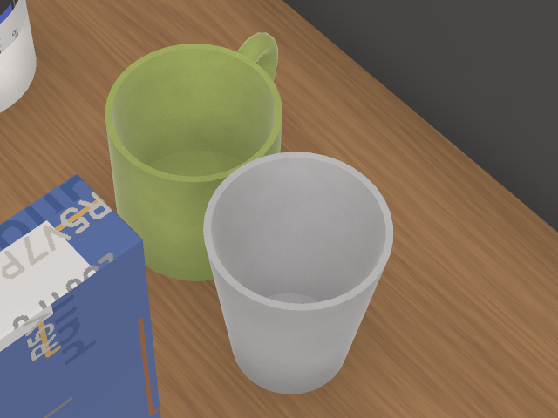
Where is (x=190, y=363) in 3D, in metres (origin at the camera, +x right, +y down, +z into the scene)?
(-0.040, 0.069, 0.587)

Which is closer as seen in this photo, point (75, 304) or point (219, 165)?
point (75, 304)

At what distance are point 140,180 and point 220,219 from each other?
0.045 meters

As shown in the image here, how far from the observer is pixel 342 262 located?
22.50 inches

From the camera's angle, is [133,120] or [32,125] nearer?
[133,120]

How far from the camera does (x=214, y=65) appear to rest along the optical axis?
59.5cm

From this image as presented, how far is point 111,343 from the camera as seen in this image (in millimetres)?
441

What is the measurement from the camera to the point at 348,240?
1.835 feet

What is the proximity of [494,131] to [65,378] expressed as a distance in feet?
0.903

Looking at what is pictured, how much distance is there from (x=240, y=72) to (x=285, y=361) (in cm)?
13.5

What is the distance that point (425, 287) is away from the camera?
0.613 m

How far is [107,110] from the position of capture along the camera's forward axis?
0.565 metres

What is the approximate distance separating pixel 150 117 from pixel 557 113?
7.35 inches

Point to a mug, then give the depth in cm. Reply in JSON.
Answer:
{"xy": [187, 135], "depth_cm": 63.8}

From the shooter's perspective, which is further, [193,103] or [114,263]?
[193,103]

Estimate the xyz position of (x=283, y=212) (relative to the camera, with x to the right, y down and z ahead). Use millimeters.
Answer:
(2, 1, 561)

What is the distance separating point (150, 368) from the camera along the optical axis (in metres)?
0.477

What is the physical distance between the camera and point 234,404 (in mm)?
576
